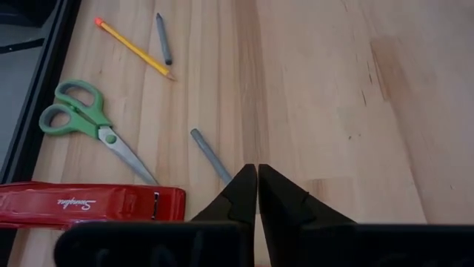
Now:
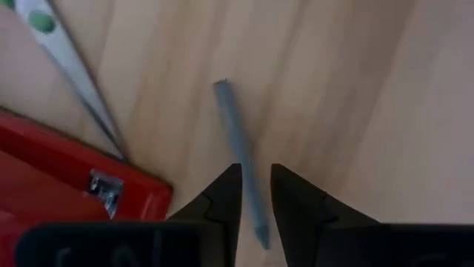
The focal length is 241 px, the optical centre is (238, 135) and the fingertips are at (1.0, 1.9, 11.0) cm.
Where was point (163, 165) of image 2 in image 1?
[177, 182]
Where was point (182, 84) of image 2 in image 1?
[177, 139]
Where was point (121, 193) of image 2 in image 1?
[158, 199]
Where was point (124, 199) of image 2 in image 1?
[160, 203]
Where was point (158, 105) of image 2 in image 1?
[168, 154]
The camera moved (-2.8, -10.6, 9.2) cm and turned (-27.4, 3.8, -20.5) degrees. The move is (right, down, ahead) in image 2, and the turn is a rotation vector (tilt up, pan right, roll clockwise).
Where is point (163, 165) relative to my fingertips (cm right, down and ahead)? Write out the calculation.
In image 1: (177, 182)
Lens distortion: small
With the camera's turn undone = (177, 182) rotated by (27.4, -3.8, 20.5) degrees = (165, 37)
Disparity in y = 37 - 165 = -128 px
Pixels from centre = 37 - 135 = -98 px
Depth = (focal length * move down - pixels from centre * move ahead) / disparity = (241 * (-10.6) - (-98) * 9.2) / (-128) = (-2554.6 - (-901.6)) / (-128) = -1653 / (-128) = 12.9 cm
Right of the camera = (x - centre x) * depth / focal length = (163 - 238) * 12.9 / 241 = -4.0 cm
Down from the camera = (y - centre y) * depth / focal length = (165 - 135) * 12.9 / 241 = 1.6 cm
From the fingertips = (right, down, depth) - fingertips = (-4.0, 1.6, 12.9) - (1.0, 1.9, 11.0) = (-5.0, -0.3, 1.9) cm
Would the fingertips close on that exact spot? no
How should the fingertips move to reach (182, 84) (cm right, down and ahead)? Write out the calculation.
In image 1: (177, 139)
Lens distortion: small
With the camera's turn undone = (177, 139) rotated by (27.4, -3.8, 20.5) degrees = (176, -14)
Disparity in y = -14 - 84 = -98 px
Pixels from centre = -14 - 135 = -149 px
Depth = (focal length * move down - pixels from centre * move ahead) / disparity = (241 * (-10.6) - (-149) * 9.2) / (-98) = (-2554.6 - (-1370.8)) / (-98) = -1183.8 / (-98) = 12.1 cm
Right of the camera = (x - centre x) * depth / focal length = (182 - 238) * 12.1 / 241 = -2.8 cm
Down from the camera = (y - centre y) * depth / focal length = (84 - 135) * 12.1 / 241 = -2.6 cm
From the fingertips = (right, down, depth) - fingertips = (-2.8, -2.6, 12.1) - (1.0, 1.9, 11.0) = (-3.8, -4.5, 1.1) cm
Would the fingertips close on that exact spot? no
